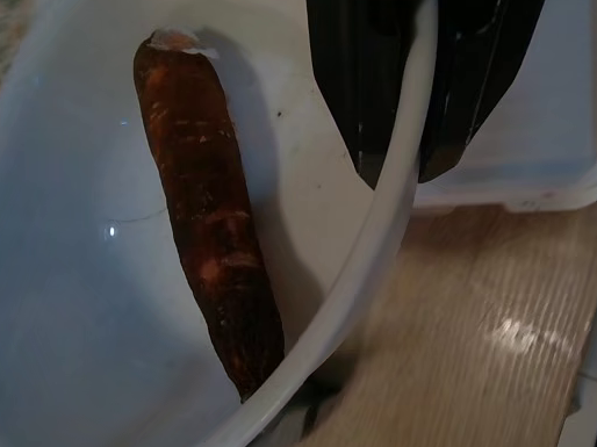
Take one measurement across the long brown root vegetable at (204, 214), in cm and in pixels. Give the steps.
Real span ≈ 2.2 cm
Opposite edges: (171, 224), (249, 203)
Span in the image = √((249 - 171)² + (224 - 203)²) = 81 px
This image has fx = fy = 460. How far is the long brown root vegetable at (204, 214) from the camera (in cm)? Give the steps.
Distance from the camera = focal length × real span / span in the image = 460 × 2.2 / 81 = 12.5 cm
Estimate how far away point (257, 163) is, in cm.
14.3
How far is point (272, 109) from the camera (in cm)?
14.2
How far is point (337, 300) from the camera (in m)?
0.070
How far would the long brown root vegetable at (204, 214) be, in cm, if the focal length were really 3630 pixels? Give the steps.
Distance from the camera = focal length × real span / span in the image = 3630 × 2.2 / 81 = 98.6 cm
